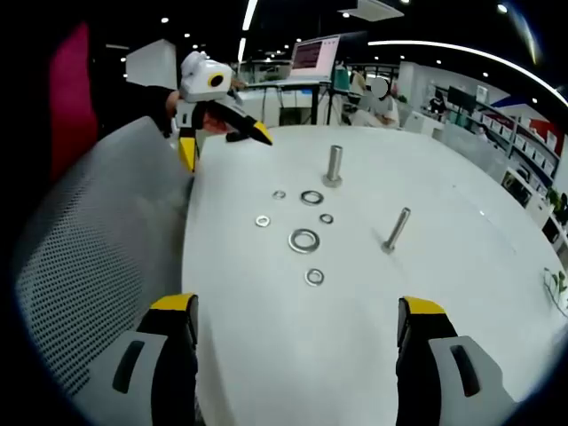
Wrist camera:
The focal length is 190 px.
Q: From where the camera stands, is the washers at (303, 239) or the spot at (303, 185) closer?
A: The washers at (303, 239).
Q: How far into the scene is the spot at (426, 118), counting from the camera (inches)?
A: Approx. 87.8 in.
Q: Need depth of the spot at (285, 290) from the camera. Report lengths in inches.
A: Approx. 6.6 in.
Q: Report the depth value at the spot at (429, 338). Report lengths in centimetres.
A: Approx. 5.2 cm.
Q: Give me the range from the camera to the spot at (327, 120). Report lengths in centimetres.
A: Approx. 196.3 cm.
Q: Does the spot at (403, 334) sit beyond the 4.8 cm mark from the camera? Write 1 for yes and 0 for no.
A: 1
